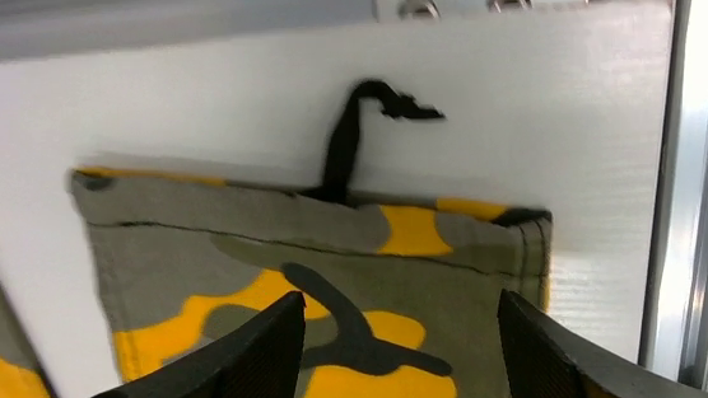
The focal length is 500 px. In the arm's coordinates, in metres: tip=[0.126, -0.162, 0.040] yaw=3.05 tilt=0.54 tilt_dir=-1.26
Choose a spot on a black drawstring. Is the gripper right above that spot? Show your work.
Black drawstring: pixel (397, 104)
Spot straight below the gripper: (419, 260)
Offset right in the picture ≈ -0.008 m
Offset up in the picture ≈ 0.054 m
Picture right, in the arm's axes = (cos(yaw), sin(yaw)) = (cos(3.05), sin(3.05)) = (-0.996, 0.091)
Picture up, in the arm's axes = (-sin(yaw), cos(yaw)) = (-0.091, -0.996)
Move = offset right * picture right + offset up * picture up = -0.008 * (-0.996, 0.091) + 0.054 * (-0.091, -0.996) = (0.003, -0.055) m
New position = tip + move = (0.126, -0.162) + (0.003, -0.055) = (0.129, -0.217) m
Length of the move = sqrt(0.003^2 + (-0.055)^2) = 0.055 m
Lined up (within 0.02 m)? 0.055 >= 0.02, so no
